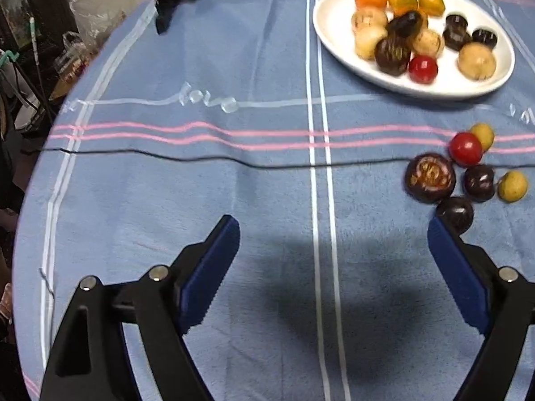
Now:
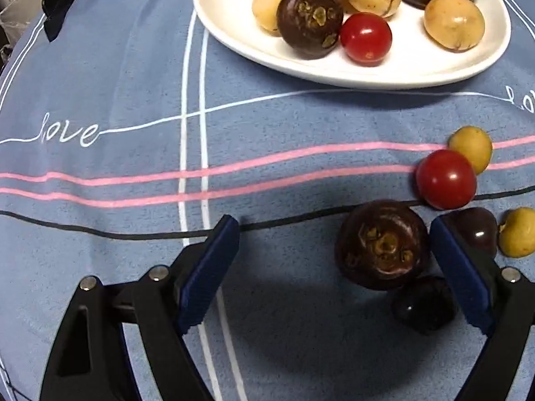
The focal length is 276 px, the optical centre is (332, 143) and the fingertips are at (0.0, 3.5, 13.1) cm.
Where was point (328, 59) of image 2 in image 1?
[401, 78]
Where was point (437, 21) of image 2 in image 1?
[465, 60]
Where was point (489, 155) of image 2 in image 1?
[492, 139]
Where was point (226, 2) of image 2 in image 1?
[332, 33]
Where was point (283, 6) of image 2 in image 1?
[379, 46]
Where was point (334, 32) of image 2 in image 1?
[405, 63]
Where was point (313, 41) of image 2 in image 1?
[394, 67]
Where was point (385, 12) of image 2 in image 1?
[434, 53]
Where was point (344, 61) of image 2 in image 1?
[409, 81]
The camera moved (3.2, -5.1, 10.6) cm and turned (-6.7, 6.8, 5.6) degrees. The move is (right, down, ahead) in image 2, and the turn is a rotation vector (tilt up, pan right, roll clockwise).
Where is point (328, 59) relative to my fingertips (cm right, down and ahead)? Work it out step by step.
Same point in image 1: (401, 78)
Lens distortion: too large to triangulate
Depth by eye ≈ 16.6 cm
Right of the camera ≈ -0.2 cm
Down from the camera ≈ -5.2 cm
Offset = (right, down, depth) − fingertips = (-0.2, -5.2, 16.6) − (0.0, 3.5, 13.1) = (-0.2, -8.7, 3.5) cm
Between the fingers? no
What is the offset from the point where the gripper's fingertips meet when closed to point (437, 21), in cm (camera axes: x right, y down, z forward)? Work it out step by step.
Same point in image 1: (465, 60)
Lens distortion: too large to triangulate
Depth by eye ≈ 16.8 cm
Right of the camera ≈ 7.3 cm
Down from the camera ≈ -8.4 cm
Offset = (right, down, depth) − fingertips = (7.3, -8.4, 16.8) − (0.0, 3.5, 13.1) = (7.3, -11.9, 3.7) cm
Between the fingers? no
